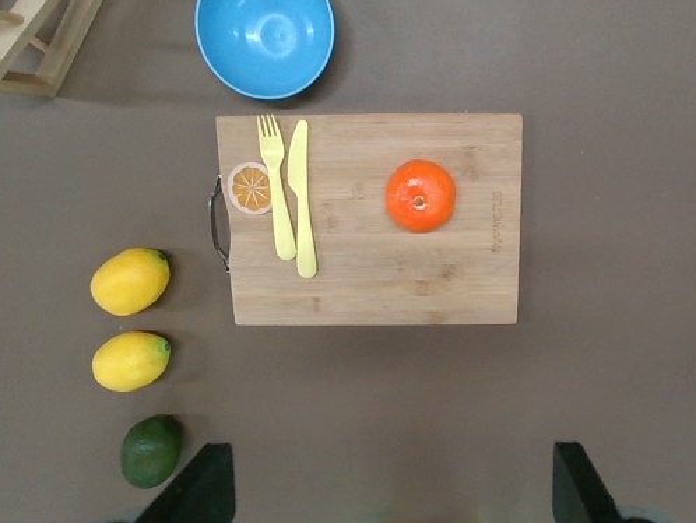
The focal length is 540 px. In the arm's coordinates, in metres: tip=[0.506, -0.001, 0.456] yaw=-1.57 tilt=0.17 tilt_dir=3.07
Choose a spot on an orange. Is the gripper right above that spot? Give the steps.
Orange: at (419, 193)
Where the gripper would land: (424, 209)
Offset right in the picture: about -0.004 m
Offset up in the picture: about 0.016 m
Picture right, in the arm's axes = (cos(yaw), sin(yaw)) = (cos(-1.57), sin(-1.57)) = (0.001, -1.000)
Picture up, in the arm's axes = (-sin(yaw), cos(yaw)) = (1.000, 0.001)
Move = offset right * picture right + offset up * picture up = -0.004 * (0.001, -1.000) + 0.016 * (1.000, 0.001) = (0.016, 0.004) m
New position = tip + move = (0.506, -0.001) + (0.016, 0.004) = (0.522, 0.003) m
Length of the move = sqrt(0.016^2 + 0.004^2) = 0.016 m
Lined up (within 0.02 m)? 0.016 < 0.02, so yes
